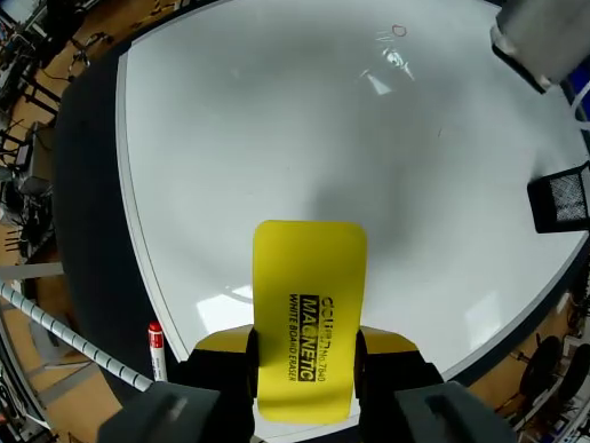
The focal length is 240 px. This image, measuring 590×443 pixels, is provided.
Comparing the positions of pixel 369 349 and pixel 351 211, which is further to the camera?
pixel 351 211

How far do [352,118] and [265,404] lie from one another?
23.9cm

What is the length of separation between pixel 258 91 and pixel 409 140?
162mm

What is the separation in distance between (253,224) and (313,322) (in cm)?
12.8

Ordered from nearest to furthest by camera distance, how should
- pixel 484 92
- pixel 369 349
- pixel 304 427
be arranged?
pixel 369 349 < pixel 304 427 < pixel 484 92

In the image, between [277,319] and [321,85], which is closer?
[277,319]

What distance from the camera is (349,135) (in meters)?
0.215

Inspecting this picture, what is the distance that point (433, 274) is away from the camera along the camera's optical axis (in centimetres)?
20.5

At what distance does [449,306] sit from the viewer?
0.202 meters

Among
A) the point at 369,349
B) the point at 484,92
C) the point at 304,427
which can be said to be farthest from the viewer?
the point at 484,92

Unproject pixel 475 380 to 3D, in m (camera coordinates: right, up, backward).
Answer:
(0.232, -0.208, -0.195)

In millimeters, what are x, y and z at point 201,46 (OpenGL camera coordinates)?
(-120, 219, -227)

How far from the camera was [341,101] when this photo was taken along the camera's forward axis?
218 mm

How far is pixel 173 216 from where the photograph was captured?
0.212 meters

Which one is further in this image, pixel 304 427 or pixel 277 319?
pixel 304 427

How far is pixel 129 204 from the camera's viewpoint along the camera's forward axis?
213 mm

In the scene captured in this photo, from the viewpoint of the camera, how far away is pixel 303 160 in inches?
8.42

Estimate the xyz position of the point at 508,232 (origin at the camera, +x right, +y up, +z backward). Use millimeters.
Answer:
(257, -13, -206)

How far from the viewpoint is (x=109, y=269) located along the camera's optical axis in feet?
0.688

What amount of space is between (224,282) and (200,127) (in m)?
0.153

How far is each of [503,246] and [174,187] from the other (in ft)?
1.216

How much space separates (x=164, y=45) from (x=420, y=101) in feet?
1.116

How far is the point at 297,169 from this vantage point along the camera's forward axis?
213 millimetres
